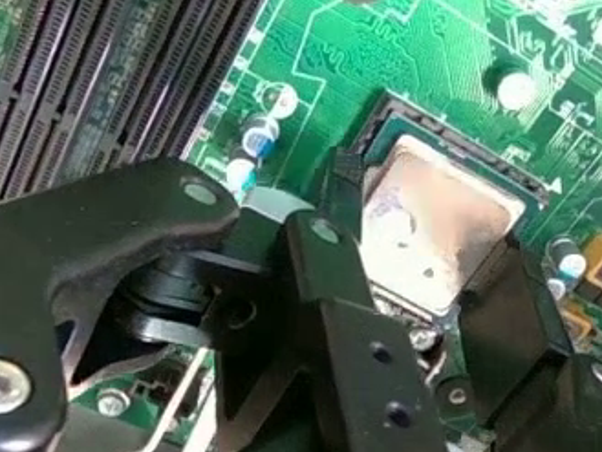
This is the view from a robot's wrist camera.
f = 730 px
Could you tell me how far apart point (x=33, y=107) and point (x=350, y=2) really are?
Options: 0.134 m | 0.064 m
Answer: 0.064 m
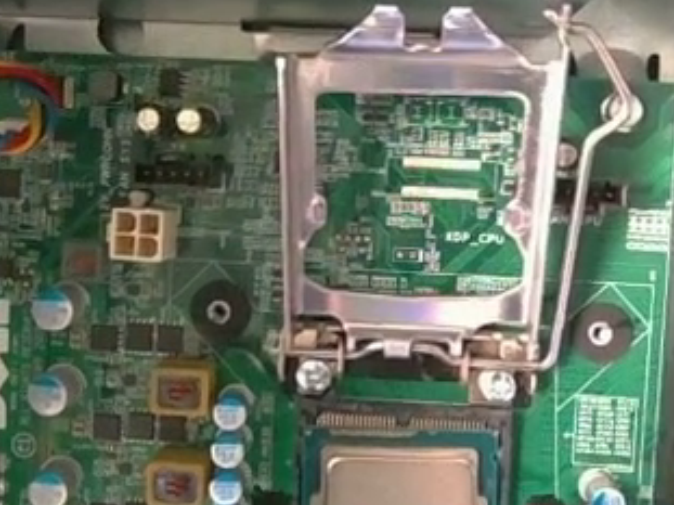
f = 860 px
Could you tell me how far apart point (x=651, y=44) and point (x=341, y=419) really are?
Options: 0.047 m | 0.098 m
Answer: 0.098 m
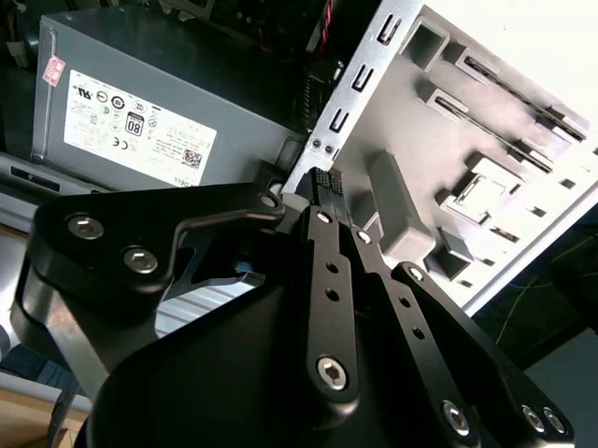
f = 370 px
Could you tell me how far apart point (x=571, y=382) and point (x=590, y=295) really are?
Options: 0.198 m | 0.386 m
Answer: 0.386 m
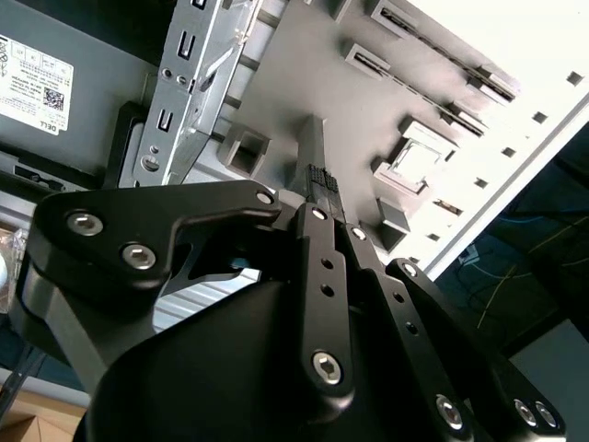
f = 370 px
Could you tell me how far apart point (x=314, y=159) and point (x=458, y=292) really are?
Options: 0.745 m | 1.512 m
Answer: 1.512 m
